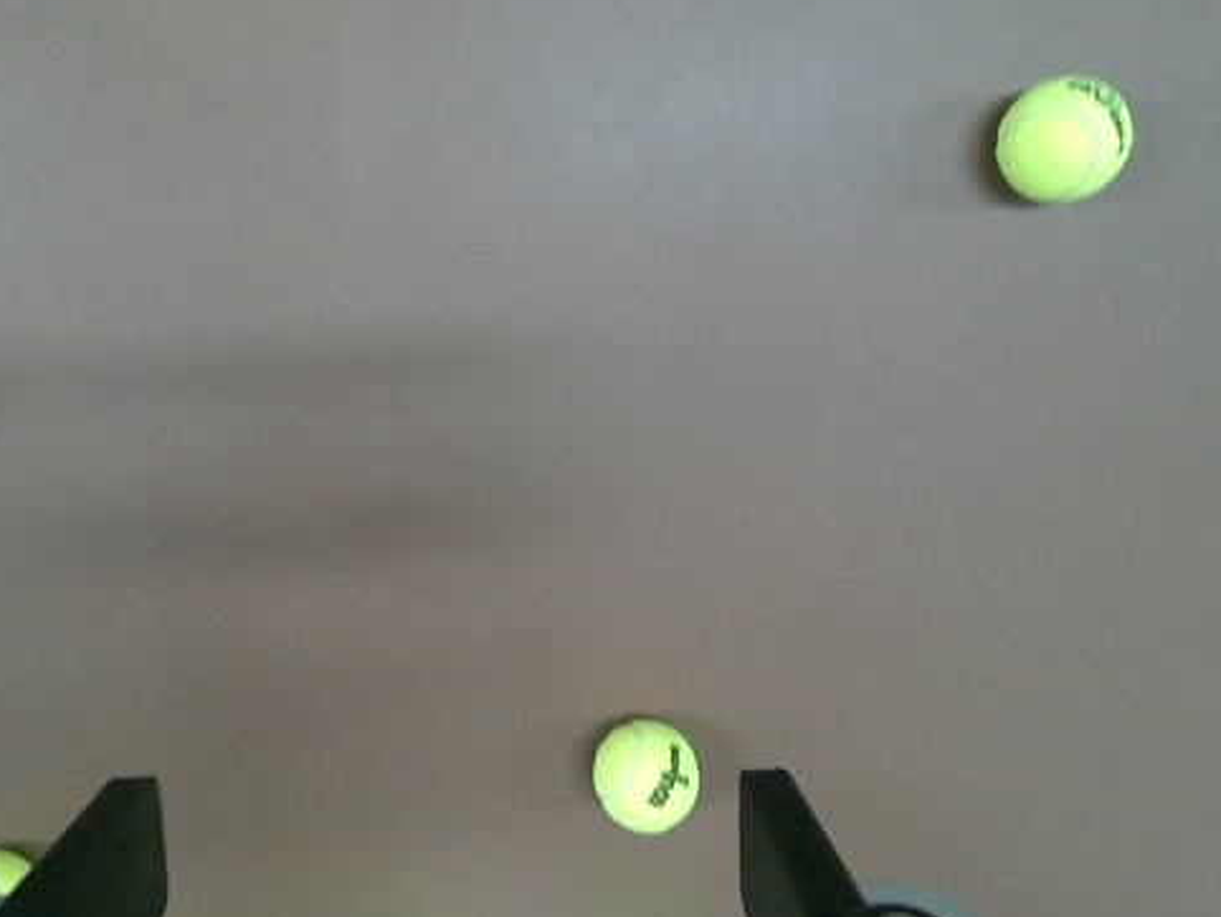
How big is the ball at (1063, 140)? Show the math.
Real size ≈ 6.5 cm
Opposite edges: (1063, 77), (1063, 201)
Size in pixels = 201 − 77 = 124 px
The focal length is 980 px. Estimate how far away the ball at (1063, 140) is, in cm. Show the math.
Depth = focal length × real size / size in pixels = 980 × 6.5 / 124 = 51.4 cm
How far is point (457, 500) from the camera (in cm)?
62.8
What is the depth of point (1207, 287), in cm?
58.6
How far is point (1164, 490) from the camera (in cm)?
61.6
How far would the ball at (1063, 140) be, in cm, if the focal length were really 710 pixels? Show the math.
Depth = focal length × real size / size in pixels = 710 × 6.5 / 124 = 37.2 cm
